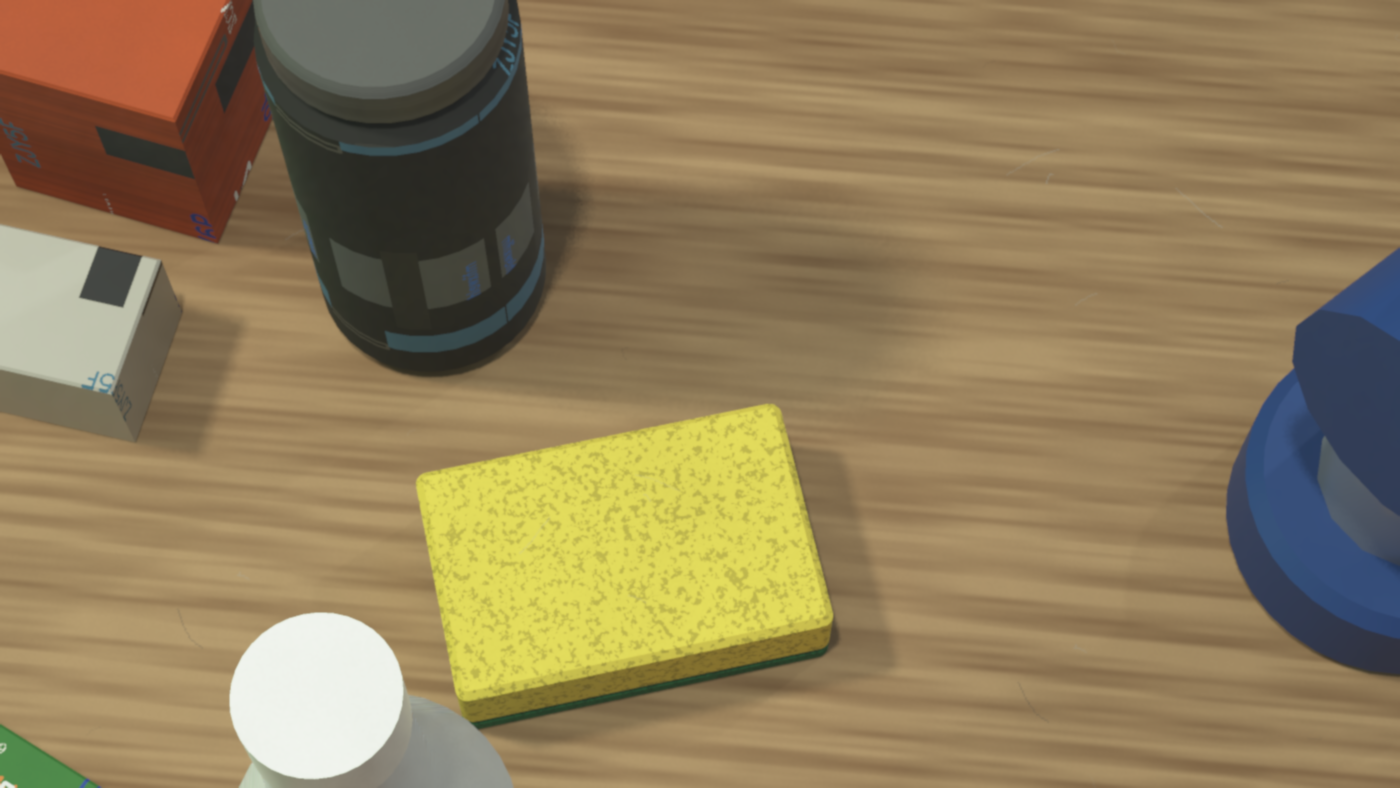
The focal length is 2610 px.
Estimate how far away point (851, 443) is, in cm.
72.4
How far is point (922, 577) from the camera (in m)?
0.71
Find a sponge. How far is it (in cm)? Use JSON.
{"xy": [624, 565], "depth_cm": 67.9}
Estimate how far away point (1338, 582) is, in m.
0.67
